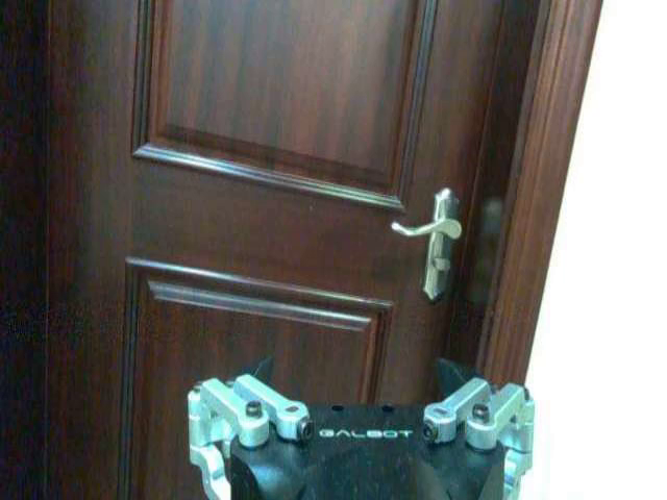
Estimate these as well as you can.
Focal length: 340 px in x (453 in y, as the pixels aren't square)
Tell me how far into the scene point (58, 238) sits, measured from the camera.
That's 0.561m.
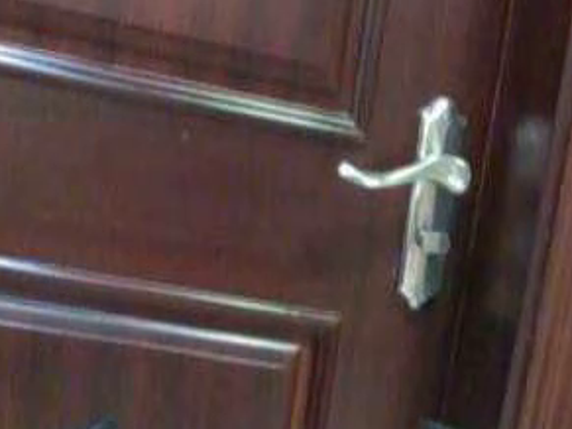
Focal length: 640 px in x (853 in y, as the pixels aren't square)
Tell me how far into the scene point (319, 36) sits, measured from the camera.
That's 0.610m.
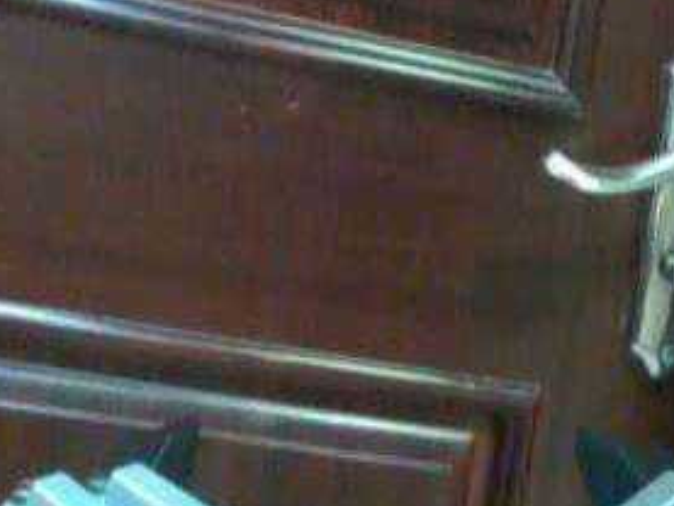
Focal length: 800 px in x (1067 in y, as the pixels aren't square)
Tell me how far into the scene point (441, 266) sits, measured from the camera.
That's 0.489m.
